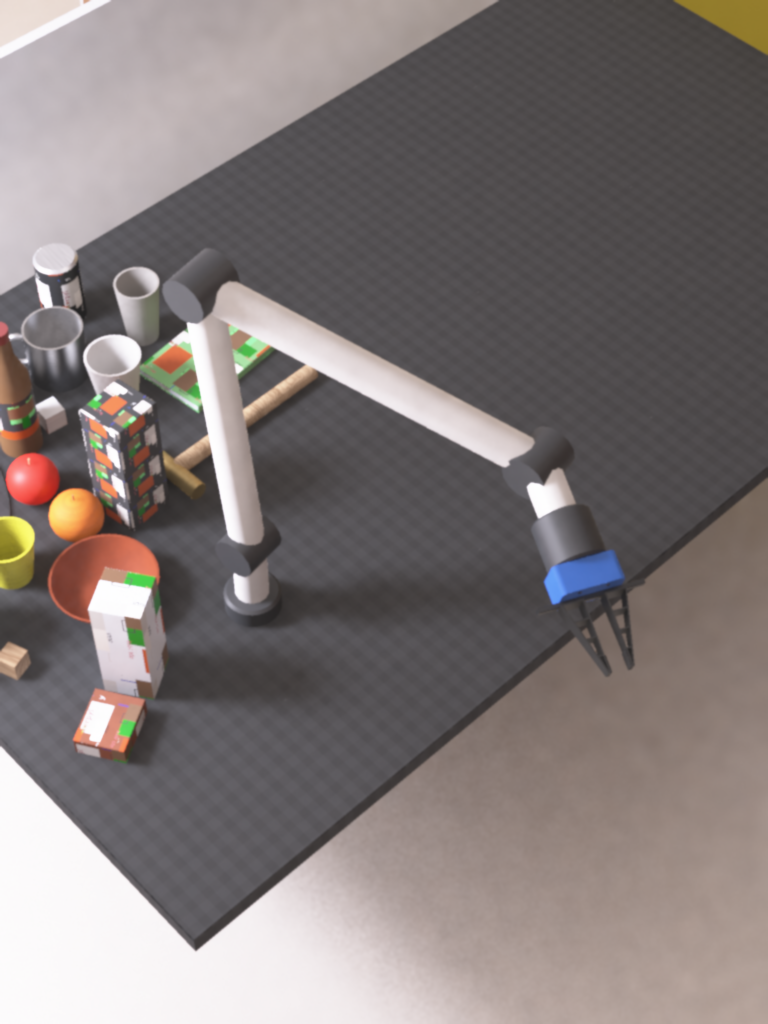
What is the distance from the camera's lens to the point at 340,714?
2.354 meters

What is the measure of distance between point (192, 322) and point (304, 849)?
665mm

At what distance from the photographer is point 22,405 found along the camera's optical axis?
254.5cm

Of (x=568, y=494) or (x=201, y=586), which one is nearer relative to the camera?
(x=568, y=494)

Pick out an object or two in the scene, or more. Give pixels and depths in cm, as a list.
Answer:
- cube (13, 660): 236.8 cm
- bowl (88, 566): 248.6 cm

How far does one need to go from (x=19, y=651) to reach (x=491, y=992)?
3.048ft

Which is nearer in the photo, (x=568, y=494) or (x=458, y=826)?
(x=568, y=494)

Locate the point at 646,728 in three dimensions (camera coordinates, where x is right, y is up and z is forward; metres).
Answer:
(0.441, -0.364, 3.070)

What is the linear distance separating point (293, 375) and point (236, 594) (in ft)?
1.356

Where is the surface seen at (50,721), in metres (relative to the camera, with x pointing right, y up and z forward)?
(-0.428, -0.269, 2.345)

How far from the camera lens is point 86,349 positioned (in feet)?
8.644

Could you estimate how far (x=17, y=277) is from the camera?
3.096 meters

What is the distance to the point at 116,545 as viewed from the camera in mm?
2487

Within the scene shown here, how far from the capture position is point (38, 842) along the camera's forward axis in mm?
2930

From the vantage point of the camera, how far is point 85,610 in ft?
8.036

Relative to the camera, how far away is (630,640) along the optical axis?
2.021m

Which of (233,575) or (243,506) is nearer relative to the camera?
(243,506)

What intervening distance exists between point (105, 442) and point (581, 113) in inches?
45.32
